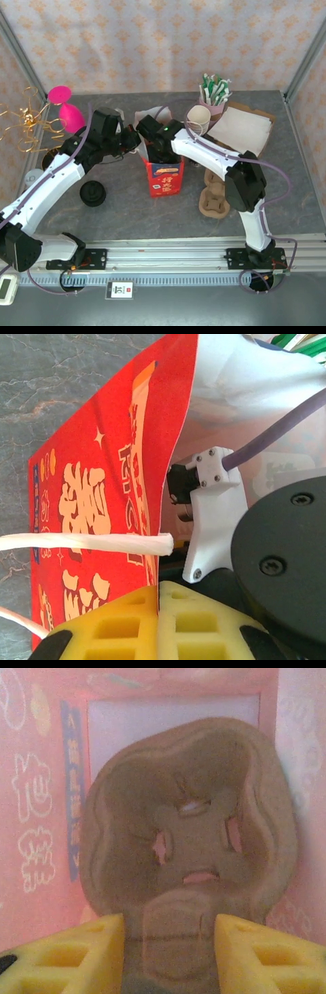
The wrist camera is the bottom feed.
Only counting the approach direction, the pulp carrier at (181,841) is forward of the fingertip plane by 3 inches.
